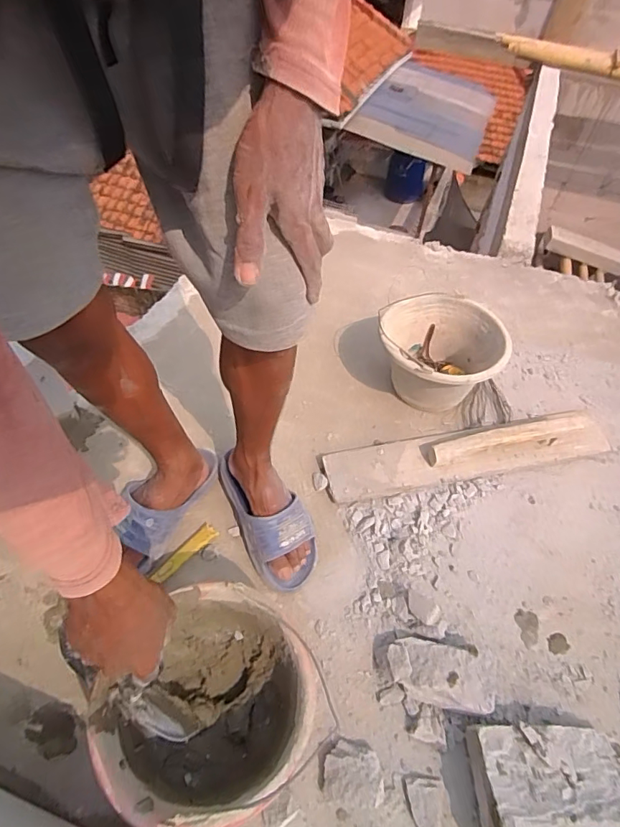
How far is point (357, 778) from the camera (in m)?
0.598
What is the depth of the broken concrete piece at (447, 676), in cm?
69.6
